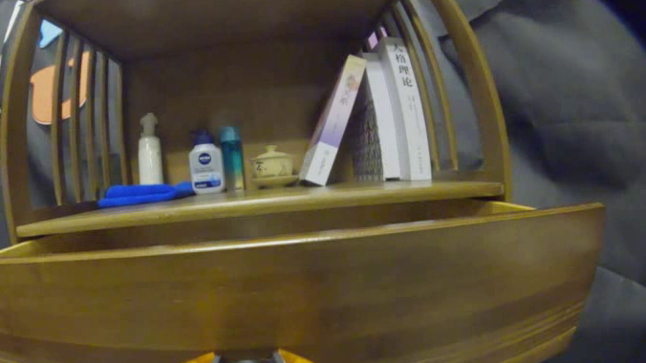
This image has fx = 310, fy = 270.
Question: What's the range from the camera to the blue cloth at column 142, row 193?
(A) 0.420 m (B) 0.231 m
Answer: (A) 0.420 m

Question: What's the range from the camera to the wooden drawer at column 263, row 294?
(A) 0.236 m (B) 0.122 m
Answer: (B) 0.122 m

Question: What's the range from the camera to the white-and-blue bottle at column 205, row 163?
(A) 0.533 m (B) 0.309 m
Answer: (A) 0.533 m

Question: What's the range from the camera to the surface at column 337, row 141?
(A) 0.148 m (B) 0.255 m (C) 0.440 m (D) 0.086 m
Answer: (C) 0.440 m

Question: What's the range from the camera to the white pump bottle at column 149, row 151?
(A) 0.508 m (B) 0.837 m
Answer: (A) 0.508 m

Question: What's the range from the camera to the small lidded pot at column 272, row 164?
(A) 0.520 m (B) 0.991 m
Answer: (A) 0.520 m

